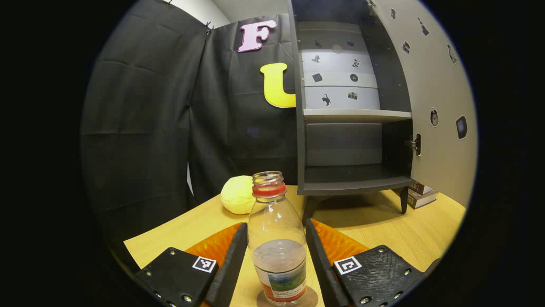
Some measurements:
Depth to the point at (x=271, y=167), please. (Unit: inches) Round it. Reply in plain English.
In camera coordinates, the point at (x=271, y=167) has a depth of 39 inches.
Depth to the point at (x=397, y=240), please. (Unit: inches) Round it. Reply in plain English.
In camera coordinates, the point at (x=397, y=240) has a depth of 11 inches.
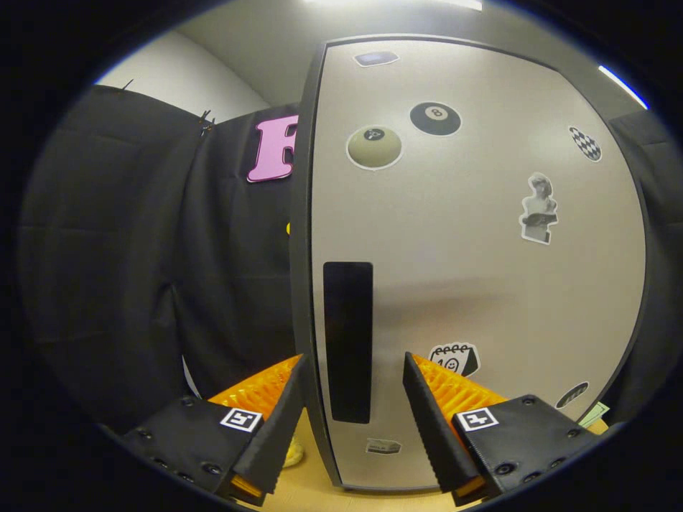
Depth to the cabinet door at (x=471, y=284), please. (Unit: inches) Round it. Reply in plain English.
In camera coordinates, the cabinet door at (x=471, y=284) has a depth of 5 inches.
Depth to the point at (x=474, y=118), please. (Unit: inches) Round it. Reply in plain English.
In camera coordinates, the point at (x=474, y=118) has a depth of 5 inches.
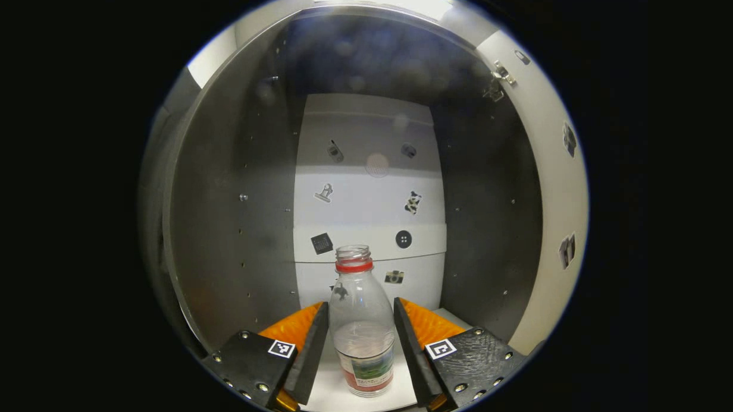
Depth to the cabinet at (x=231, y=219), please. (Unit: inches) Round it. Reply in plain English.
In camera coordinates, the cabinet at (x=231, y=219) has a depth of 5 inches.
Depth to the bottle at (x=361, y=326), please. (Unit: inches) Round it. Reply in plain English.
In camera coordinates, the bottle at (x=361, y=326) has a depth of 4 inches.
